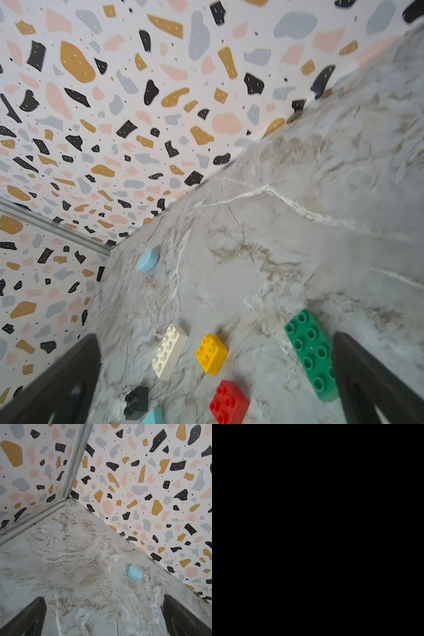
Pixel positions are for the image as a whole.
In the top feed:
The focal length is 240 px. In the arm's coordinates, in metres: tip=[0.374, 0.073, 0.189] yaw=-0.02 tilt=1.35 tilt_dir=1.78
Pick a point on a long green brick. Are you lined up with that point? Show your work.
Long green brick: at (310, 352)
Spot straight below the gripper: (381, 406)
Offset right in the picture ≈ -0.037 m
Offset up in the picture ≈ 0.037 m
Picture right, in the arm's axes = (cos(yaw), sin(yaw)) = (cos(-0.02), sin(-0.02)) = (1.000, -0.020)
Picture up, in the arm's axes = (-sin(yaw), cos(yaw)) = (0.020, 1.000)
Move = offset right × picture right + offset up × picture up = -0.037 × (1.000, -0.020) + 0.037 × (0.020, 1.000) = (-0.036, 0.038) m
Target = tip + move = (0.374, 0.073) + (-0.036, 0.038) = (0.338, 0.111) m
Length of the move = √((-0.036)² + 0.038²) = 0.052 m
Lined up (within 0.02 m)? 0.052 ≥ 0.02, so no
